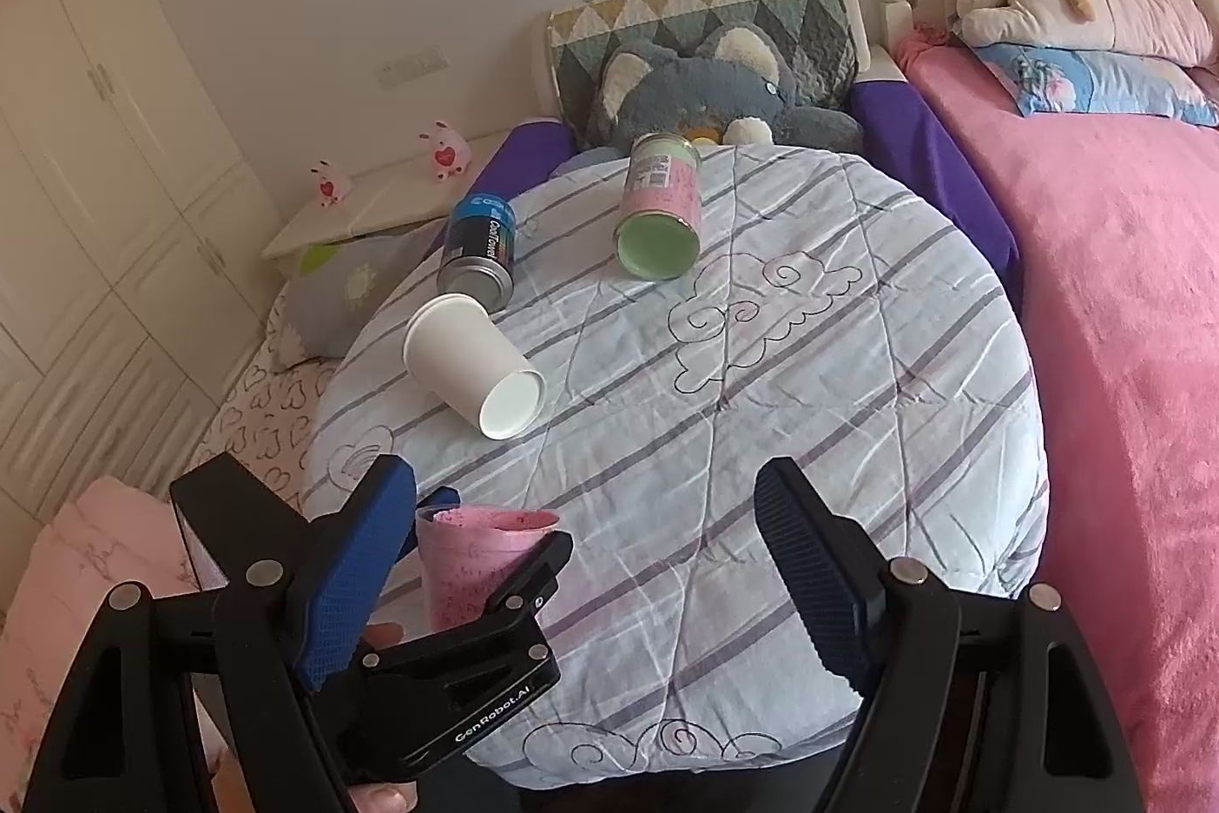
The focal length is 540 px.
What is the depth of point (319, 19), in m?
1.308
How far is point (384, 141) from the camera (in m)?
1.587
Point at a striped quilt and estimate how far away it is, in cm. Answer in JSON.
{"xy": [840, 332], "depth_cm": 31.5}
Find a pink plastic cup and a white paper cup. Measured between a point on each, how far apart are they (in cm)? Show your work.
Pink plastic cup: at (469, 548), depth ≈ 21.1 cm
White paper cup: at (459, 355), depth ≈ 33.7 cm
Difference across the image ≈ 8.1 cm
Depth difference = 33.7 − 21.1 = 12.6 cm
Straight-line distance = √(difference across the image² + depth difference²) = √(8.1² + 12.6²) = 15.0 cm
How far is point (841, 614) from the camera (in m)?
0.069
